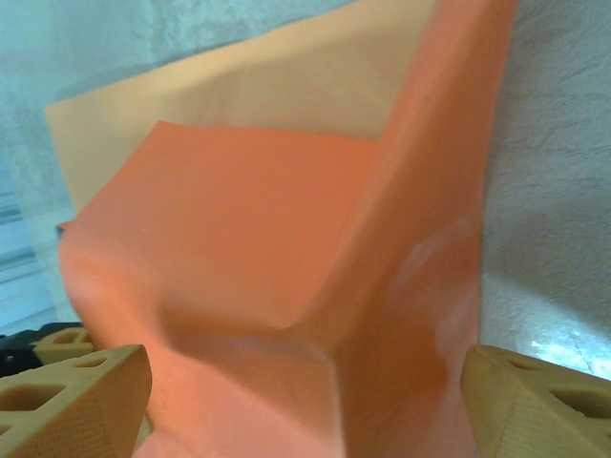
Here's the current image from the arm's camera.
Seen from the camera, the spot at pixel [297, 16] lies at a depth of 0.128 m.
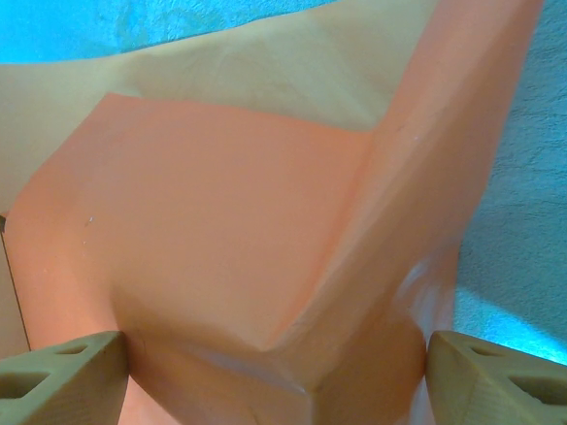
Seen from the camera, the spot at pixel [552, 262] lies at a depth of 0.092 m.
